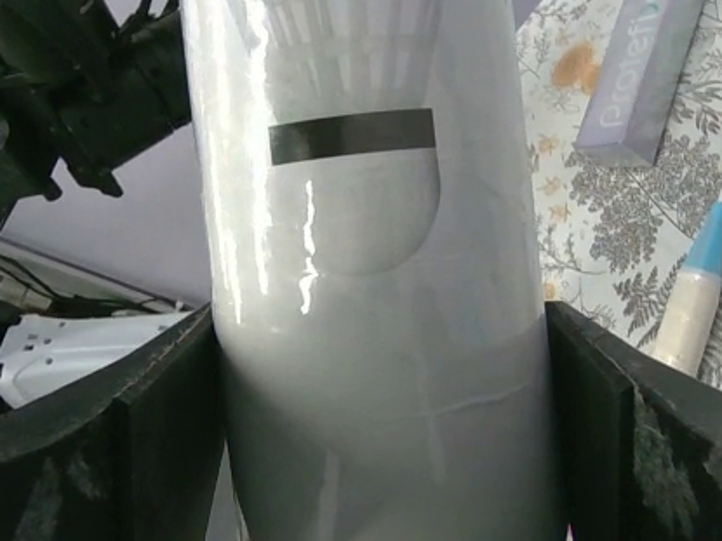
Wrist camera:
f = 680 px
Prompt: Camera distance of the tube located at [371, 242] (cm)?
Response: 10.3 cm

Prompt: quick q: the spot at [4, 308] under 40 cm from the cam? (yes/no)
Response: no

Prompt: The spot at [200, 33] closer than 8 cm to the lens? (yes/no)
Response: no

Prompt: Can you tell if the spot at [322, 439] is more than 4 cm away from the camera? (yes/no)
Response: yes

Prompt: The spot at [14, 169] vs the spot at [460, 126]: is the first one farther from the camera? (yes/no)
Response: yes

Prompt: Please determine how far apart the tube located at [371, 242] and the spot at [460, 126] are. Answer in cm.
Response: 2.3 cm

